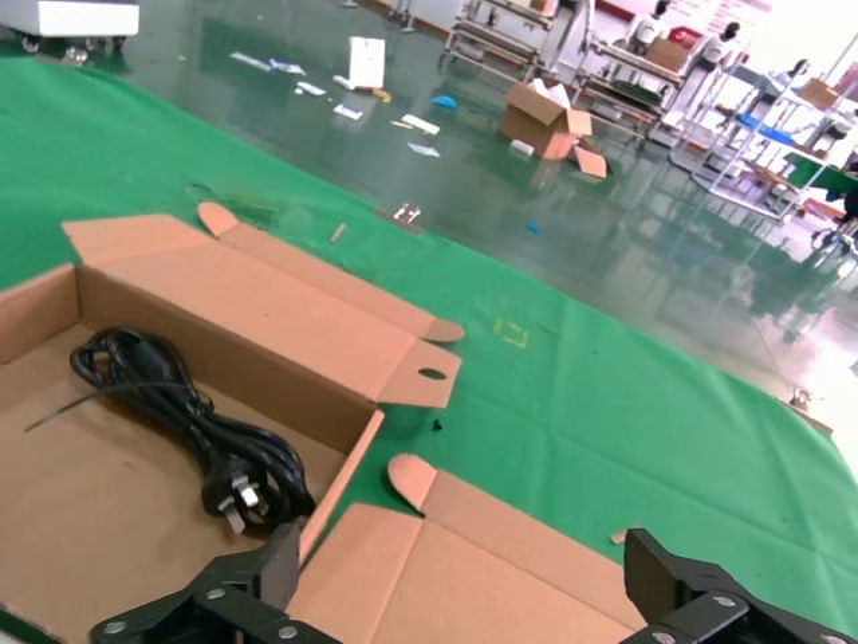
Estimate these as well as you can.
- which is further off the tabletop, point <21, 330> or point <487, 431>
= point <21, 330>
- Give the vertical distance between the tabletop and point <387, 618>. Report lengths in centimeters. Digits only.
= 2.9
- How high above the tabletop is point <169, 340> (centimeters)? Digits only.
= 2.1
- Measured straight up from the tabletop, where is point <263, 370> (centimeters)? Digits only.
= 3.4
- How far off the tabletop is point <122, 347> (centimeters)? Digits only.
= 2.3
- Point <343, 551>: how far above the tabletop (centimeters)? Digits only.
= 2.1
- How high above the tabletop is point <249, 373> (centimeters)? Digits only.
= 2.6
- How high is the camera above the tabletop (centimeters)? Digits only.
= 30.2
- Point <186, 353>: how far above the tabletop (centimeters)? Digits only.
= 1.6
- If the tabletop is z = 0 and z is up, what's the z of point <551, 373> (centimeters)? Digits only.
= 0.0
